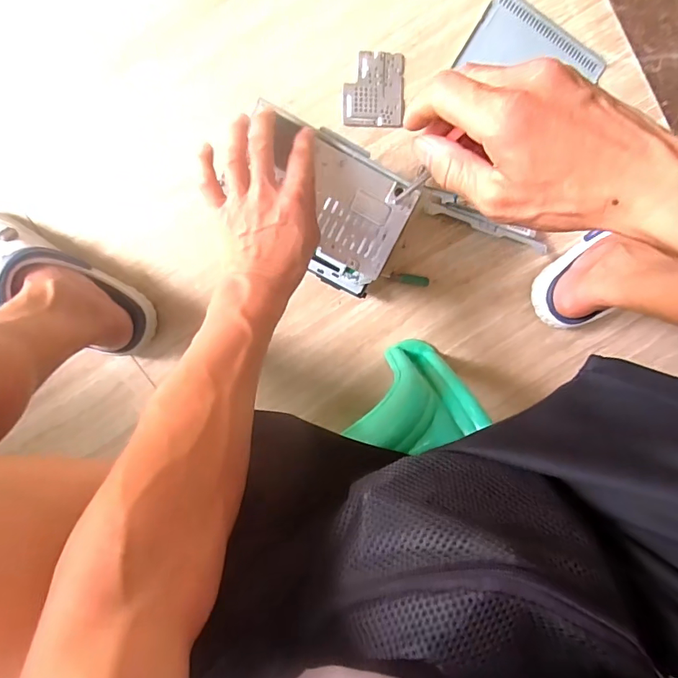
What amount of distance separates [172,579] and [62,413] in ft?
1.697

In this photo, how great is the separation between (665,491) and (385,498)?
6.78 inches

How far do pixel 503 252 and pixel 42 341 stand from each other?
543 mm

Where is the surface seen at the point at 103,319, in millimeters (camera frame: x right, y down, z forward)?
(-262, -22, 525)

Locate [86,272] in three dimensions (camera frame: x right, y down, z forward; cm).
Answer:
(-29.8, -7.8, 55.6)

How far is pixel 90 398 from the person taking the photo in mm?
645

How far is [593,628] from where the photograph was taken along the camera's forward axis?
23.4 cm

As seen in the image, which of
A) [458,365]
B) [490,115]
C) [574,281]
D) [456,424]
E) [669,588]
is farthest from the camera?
[458,365]

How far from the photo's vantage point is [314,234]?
0.413 metres

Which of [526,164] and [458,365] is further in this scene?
[458,365]

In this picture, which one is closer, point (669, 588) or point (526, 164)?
point (526, 164)

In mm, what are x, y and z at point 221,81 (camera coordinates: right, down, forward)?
(-146, -323, 589)

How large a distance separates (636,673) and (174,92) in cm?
70.5

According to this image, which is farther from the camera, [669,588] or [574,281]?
[574,281]

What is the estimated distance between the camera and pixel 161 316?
62.9 centimetres

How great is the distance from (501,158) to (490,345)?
18.36 inches

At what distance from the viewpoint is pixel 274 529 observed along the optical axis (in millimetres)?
363

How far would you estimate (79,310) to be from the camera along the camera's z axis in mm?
505

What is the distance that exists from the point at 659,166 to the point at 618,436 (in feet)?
0.586

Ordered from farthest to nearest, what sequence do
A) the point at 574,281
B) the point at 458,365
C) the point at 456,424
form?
the point at 458,365 → the point at 574,281 → the point at 456,424

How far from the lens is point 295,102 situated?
1.968 ft

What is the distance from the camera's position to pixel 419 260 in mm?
644

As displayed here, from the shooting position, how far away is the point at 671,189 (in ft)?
0.733
